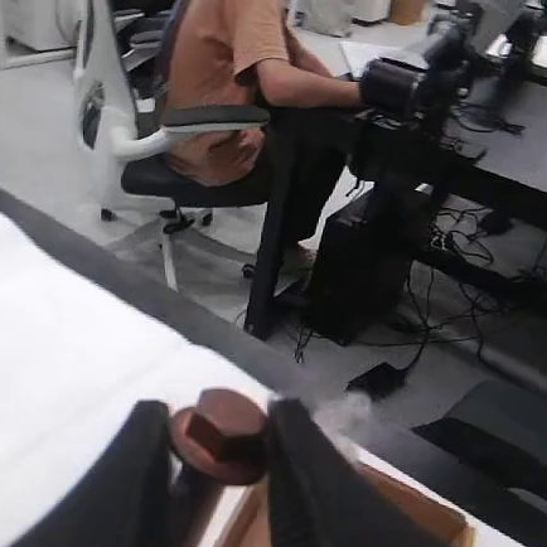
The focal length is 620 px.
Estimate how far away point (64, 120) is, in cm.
258.6
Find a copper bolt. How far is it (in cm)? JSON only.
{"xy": [217, 436], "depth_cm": 10.9}
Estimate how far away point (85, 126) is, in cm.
156.6
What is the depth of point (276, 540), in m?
0.106
